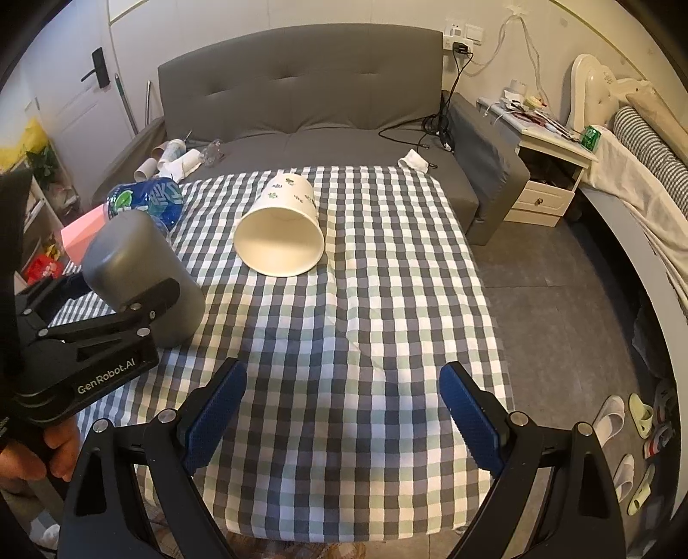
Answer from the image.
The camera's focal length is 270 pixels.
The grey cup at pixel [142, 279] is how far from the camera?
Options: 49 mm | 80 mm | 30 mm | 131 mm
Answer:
131 mm
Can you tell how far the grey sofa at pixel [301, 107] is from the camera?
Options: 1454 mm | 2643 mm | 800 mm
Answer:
800 mm
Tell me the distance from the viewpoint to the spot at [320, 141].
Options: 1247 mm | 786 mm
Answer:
786 mm
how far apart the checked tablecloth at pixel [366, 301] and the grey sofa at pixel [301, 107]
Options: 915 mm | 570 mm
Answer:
915 mm
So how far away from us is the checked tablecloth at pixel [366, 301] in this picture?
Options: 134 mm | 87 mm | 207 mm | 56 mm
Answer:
207 mm
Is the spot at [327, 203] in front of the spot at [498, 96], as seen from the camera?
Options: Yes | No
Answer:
Yes
